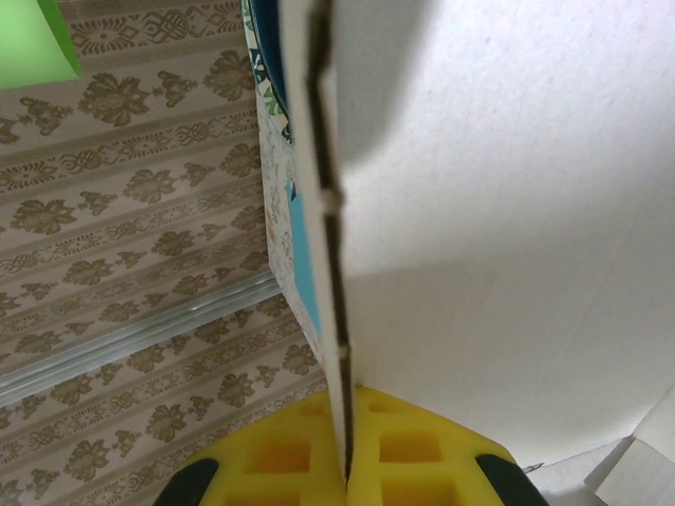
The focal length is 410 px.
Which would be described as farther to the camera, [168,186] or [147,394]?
[147,394]

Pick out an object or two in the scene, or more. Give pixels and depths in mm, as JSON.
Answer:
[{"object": "raised white panel", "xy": [506, 211], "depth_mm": 114}]

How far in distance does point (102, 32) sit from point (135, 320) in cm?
56.8

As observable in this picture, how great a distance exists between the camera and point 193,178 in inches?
23.51

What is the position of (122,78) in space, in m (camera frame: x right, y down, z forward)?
(-0.234, -0.187, 0.439)

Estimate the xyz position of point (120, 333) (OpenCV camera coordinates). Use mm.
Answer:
(-432, 159, 804)

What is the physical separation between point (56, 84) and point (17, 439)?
64.6cm

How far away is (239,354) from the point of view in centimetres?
83.7

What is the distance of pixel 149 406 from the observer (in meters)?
0.765

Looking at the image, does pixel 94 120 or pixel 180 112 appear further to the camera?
pixel 180 112

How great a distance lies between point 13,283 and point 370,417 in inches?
27.57

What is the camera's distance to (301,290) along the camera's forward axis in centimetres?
64.4

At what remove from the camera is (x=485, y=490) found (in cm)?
5.5

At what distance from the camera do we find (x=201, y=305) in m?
0.856

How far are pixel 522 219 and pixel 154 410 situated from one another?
0.817 metres

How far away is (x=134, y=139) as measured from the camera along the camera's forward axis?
503 millimetres

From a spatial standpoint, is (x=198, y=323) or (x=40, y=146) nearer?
(x=40, y=146)

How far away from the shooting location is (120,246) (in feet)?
2.080
